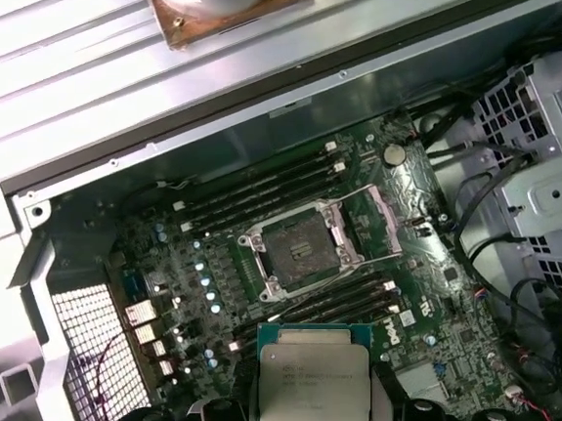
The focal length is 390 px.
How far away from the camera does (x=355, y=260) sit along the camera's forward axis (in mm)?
346

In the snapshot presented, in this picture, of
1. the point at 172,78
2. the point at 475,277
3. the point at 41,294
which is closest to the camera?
the point at 41,294

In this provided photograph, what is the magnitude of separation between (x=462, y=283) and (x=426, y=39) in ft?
0.756

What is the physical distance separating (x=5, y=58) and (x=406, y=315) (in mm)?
475

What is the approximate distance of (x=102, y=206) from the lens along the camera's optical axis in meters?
0.303

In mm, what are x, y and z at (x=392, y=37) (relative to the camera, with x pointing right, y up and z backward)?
(62, 96, -216)

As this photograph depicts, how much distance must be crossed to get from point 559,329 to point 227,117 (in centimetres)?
29.4

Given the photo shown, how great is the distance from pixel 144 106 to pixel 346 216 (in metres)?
0.231

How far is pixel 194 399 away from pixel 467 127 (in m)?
0.369

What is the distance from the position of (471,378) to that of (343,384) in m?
0.266

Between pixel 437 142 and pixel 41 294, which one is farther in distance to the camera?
pixel 437 142

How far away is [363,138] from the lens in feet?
1.202

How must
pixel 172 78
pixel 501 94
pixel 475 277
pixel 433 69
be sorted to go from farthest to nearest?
pixel 172 78 → pixel 475 277 → pixel 501 94 → pixel 433 69

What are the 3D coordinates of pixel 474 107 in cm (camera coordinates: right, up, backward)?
(18.6, 9.9, -36.9)

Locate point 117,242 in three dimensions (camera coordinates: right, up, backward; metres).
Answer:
(-0.147, -0.029, -0.352)

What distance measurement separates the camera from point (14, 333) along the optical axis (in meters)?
0.383

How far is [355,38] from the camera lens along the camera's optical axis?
1.301ft

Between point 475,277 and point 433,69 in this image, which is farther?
point 475,277

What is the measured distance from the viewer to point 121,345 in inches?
12.16

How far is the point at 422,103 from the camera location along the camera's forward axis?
1.242 feet

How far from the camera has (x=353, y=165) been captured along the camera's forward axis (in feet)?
1.196

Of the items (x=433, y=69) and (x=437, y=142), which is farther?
(x=437, y=142)

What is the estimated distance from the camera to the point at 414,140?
1.185 ft
